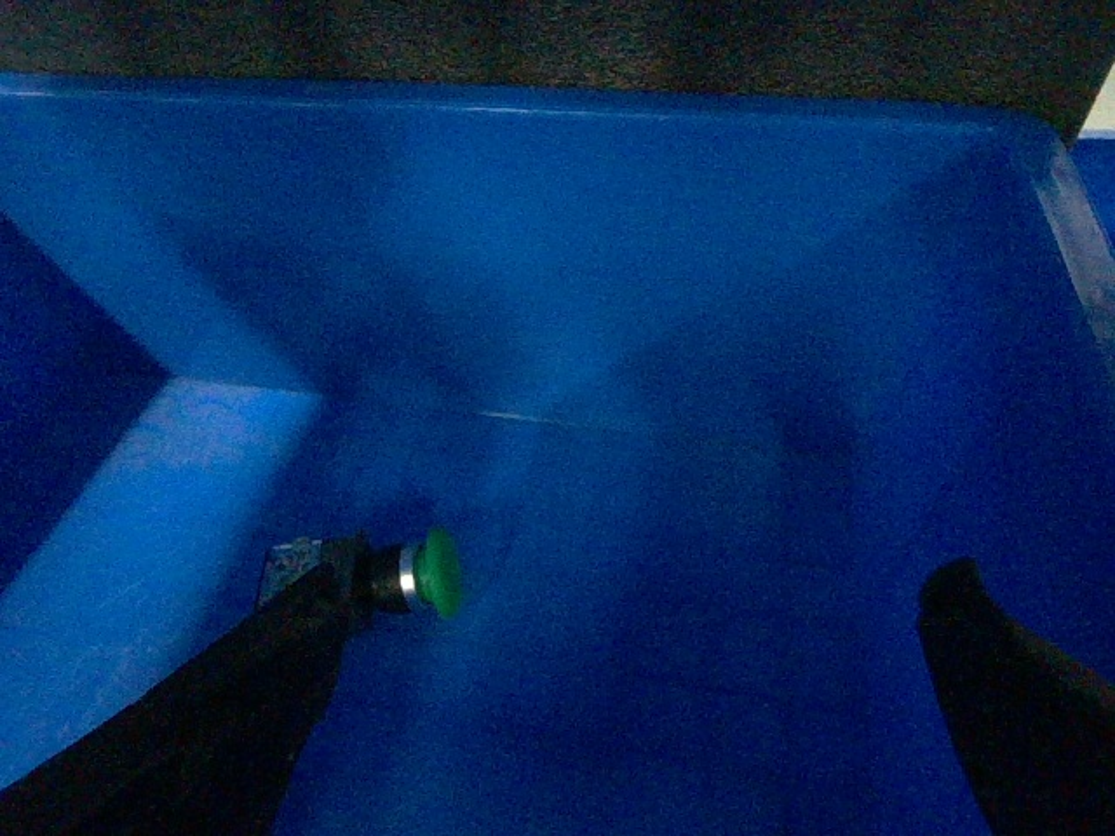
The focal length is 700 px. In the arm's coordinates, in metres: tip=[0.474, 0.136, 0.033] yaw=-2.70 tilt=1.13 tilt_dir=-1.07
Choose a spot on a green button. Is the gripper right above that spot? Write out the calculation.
Green button: at (410, 572)
Going straight down, the gripper lands at: (654, 778)
Offset right in the image ≈ -0.093 m
Offset up in the image ≈ 0.070 m
Image right, in the arm's axes = (cos(yaw), sin(yaw)) = (cos(-2.70), sin(-2.70)) = (-0.904, -0.427)
Image up, in the arm's axes = (-sin(yaw), cos(yaw)) = (0.427, -0.904)
Move = offset right × image right + offset up × image up = -0.093 × (-0.904, -0.427) + 0.070 × (0.427, -0.904) = (0.114, -0.024) m
Target = tip + move = (0.474, 0.136) + (0.114, -0.024) = (0.588, 0.112) m
Distance to move = √(0.114² + (-0.024)²) = 0.116 m
Lined up (within 0.02 m)? 0.116 ≥ 0.02, so no
